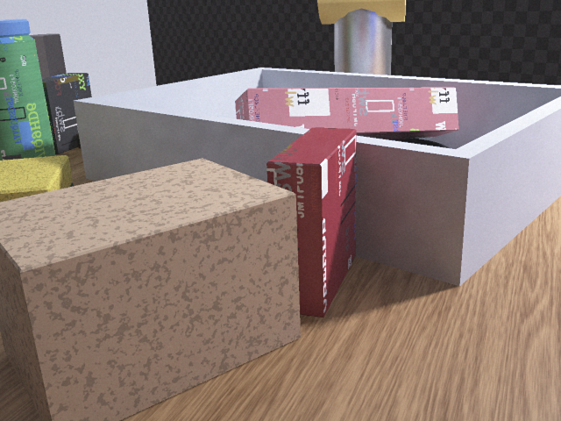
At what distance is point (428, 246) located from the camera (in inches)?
13.30

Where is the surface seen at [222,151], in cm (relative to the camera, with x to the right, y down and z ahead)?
(-4.3, -4.3, 42.8)

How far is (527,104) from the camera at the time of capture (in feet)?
1.70

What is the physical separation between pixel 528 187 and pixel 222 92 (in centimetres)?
37.4

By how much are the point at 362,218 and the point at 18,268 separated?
0.22 metres

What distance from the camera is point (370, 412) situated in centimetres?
23.6

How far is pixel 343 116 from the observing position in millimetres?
483

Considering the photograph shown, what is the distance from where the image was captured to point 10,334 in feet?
0.83

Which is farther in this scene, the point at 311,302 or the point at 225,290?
the point at 311,302

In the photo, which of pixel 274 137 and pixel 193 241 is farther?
pixel 274 137

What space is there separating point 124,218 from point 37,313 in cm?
5.2

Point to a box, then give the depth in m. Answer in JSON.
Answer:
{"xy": [321, 210], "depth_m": 0.284}

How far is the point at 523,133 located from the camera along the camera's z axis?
1.199ft

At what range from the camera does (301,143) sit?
317 mm

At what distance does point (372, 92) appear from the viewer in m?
0.49

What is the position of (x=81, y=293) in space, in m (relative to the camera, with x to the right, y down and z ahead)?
(-0.072, 0.030, 0.212)

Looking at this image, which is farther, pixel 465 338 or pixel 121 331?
pixel 465 338

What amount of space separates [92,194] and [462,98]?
15.62 inches
